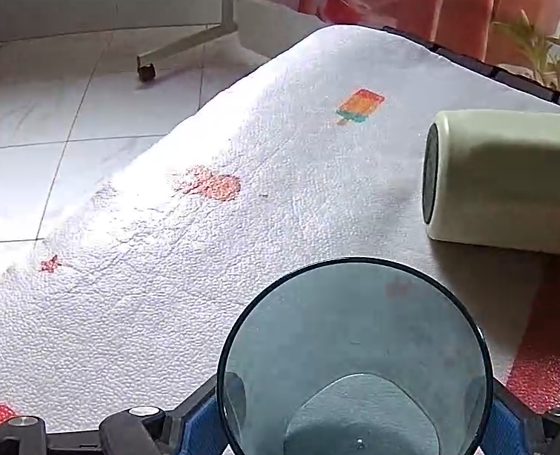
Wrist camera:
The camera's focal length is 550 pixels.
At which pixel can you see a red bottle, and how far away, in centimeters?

I don't see a red bottle.

